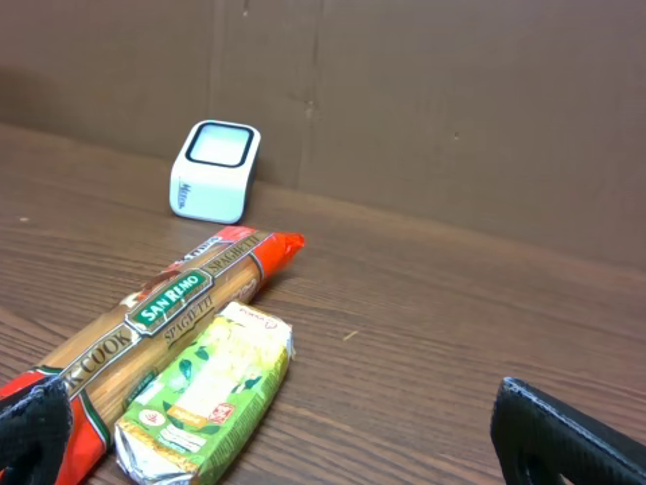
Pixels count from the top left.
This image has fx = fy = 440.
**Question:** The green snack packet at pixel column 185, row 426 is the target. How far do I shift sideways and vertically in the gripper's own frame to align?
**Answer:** Move 5.3 centimetres left and 12.4 centimetres down.

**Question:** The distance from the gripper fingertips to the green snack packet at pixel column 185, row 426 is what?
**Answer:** I estimate 17.2 centimetres.

